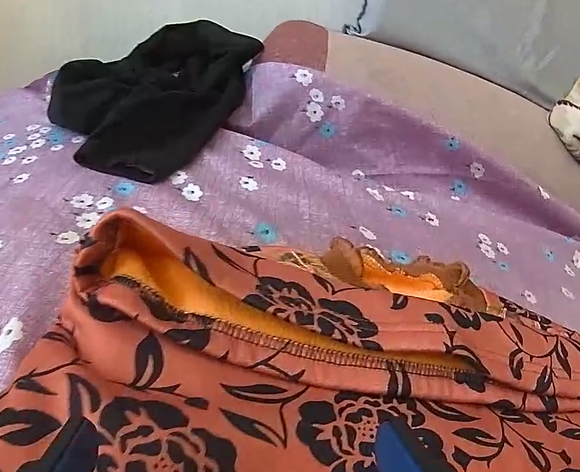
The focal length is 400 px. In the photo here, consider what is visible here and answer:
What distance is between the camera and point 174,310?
0.188 meters

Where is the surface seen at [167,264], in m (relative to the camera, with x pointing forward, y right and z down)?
(0.195, -0.063, 0.014)

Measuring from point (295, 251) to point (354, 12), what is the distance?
22.25 inches

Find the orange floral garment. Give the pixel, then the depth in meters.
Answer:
(300, 451), 0.152 meters

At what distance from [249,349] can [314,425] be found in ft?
0.163

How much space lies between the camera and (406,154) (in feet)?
1.765

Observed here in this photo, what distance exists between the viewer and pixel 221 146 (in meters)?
0.482

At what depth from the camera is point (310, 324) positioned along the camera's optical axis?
0.192 metres

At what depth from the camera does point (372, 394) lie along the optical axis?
0.631 feet

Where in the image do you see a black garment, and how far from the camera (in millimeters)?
[158,103], 446 millimeters

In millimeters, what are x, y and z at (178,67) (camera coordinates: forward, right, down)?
(585, -168, -281)

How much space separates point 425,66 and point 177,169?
423 millimetres

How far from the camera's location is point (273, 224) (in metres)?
0.374

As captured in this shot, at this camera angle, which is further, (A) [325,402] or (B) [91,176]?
(B) [91,176]

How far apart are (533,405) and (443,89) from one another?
476mm

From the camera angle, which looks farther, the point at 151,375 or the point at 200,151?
the point at 200,151

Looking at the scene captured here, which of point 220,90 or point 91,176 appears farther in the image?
point 220,90

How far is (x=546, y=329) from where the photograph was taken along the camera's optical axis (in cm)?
32.4

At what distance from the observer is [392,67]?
54.7 cm

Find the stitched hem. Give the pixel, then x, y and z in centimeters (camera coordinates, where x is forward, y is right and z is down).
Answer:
(300, 348), at (19.3, 0.6, 5.6)
